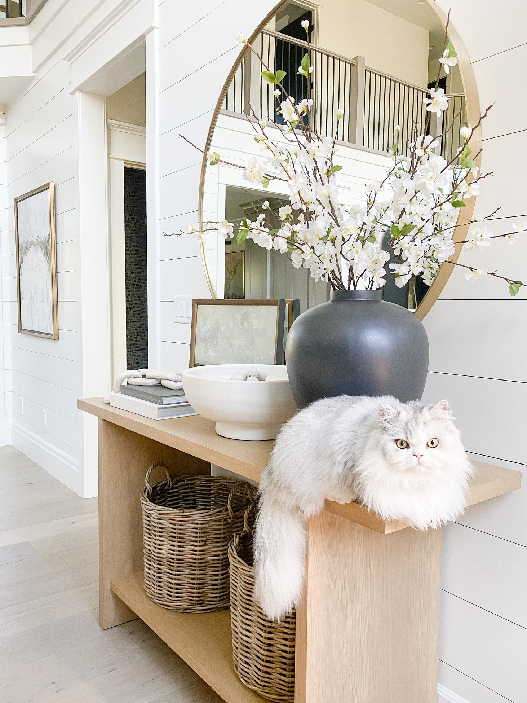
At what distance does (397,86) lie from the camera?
124 centimetres

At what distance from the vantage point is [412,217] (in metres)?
0.99

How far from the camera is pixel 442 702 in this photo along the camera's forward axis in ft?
4.08

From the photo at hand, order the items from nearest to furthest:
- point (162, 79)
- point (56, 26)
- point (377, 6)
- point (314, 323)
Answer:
point (314, 323)
point (377, 6)
point (162, 79)
point (56, 26)

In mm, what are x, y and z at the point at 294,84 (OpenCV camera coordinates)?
(90, -769, 1559)

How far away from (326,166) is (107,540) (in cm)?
137

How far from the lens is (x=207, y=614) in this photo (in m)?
1.56

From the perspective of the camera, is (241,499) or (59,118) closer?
(241,499)

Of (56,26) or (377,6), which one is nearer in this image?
(377,6)

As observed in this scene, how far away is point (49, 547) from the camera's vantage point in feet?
7.89

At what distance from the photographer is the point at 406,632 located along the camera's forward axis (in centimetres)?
115

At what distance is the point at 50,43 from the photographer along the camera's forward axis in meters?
3.18

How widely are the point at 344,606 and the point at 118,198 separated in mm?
2879

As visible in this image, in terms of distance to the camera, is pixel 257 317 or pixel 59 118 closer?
pixel 257 317

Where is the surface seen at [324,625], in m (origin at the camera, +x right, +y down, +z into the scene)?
(0.11, 0.50, 0.99)

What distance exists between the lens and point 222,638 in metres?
1.44

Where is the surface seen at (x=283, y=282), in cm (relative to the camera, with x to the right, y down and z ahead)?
(6, -20, 156)

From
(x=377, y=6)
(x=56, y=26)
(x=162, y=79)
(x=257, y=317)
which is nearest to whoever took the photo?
(x=377, y=6)

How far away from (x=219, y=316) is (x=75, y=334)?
5.26 feet

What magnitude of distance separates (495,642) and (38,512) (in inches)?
93.4

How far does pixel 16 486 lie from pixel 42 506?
433 millimetres

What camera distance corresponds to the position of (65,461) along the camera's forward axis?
3274 mm

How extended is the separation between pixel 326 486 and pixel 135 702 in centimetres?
106
